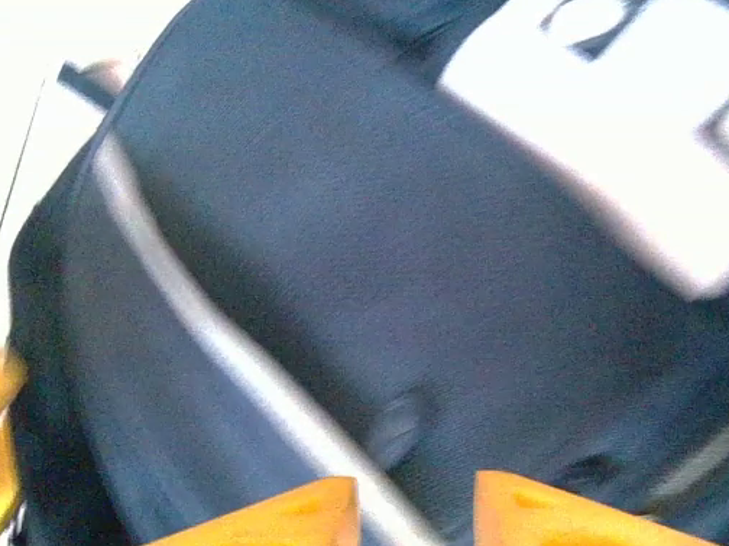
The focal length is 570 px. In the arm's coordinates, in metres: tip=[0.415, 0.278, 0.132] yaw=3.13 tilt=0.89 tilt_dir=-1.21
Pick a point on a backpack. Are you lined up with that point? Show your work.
Backpack: pixel (408, 227)
Going straight down, the gripper lands at: (516, 502)
Error right in the image: about -0.025 m
Error up in the image: about 0.081 m
Image right, in the arm's axes = (cos(yaw), sin(yaw)) = (cos(3.13), sin(3.13)) = (-1.000, 0.012)
Image up, in the arm's axes = (-sin(yaw), cos(yaw)) = (-0.012, -1.000)
Move = error right * image right + error up * image up = -0.025 * (-1.000, 0.012) + 0.081 * (-0.012, -1.000) = (0.024, -0.081) m
New position = tip + move = (0.415, 0.278) + (0.024, -0.081) = (0.439, 0.197) m
Distance to move = sqrt(0.024^2 + (-0.081)^2) = 0.084 m
Lined up (within 0.02 m)? 0.084 >= 0.02, so no
